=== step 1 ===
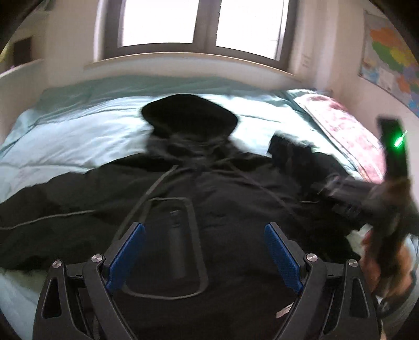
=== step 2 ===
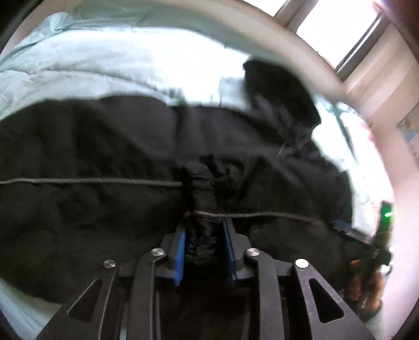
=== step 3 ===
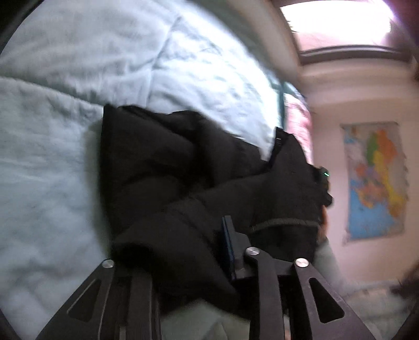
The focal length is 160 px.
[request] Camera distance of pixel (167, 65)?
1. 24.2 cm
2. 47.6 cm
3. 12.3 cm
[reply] 1
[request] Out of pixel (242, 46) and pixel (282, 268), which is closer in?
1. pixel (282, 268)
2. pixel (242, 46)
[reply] 1
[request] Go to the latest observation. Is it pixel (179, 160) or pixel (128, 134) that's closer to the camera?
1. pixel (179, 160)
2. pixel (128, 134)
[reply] 2
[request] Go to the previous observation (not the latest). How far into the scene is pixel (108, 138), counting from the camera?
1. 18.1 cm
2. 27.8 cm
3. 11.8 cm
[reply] 3
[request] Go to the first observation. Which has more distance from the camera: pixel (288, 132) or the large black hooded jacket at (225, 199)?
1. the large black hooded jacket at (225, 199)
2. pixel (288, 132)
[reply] 2
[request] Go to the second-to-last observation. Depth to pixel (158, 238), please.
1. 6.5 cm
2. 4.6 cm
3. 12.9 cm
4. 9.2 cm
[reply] 3
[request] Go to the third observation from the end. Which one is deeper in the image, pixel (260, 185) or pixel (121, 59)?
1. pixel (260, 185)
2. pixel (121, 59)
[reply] 2
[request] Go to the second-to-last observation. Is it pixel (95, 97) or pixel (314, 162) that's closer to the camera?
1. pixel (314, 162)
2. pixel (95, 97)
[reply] 2
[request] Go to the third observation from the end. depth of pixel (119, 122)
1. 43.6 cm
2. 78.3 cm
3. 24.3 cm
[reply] 1
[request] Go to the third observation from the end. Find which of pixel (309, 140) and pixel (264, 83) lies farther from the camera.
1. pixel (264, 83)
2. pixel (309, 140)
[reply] 1
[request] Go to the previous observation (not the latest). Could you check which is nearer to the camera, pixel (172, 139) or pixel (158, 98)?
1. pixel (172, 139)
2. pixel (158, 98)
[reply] 1
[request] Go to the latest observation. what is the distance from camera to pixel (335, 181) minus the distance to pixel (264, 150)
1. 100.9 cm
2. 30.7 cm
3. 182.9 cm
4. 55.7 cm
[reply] 2
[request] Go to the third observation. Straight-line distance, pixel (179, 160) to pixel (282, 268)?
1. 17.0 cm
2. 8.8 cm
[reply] 1
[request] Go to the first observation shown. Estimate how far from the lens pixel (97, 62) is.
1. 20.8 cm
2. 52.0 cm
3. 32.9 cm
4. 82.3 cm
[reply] 2
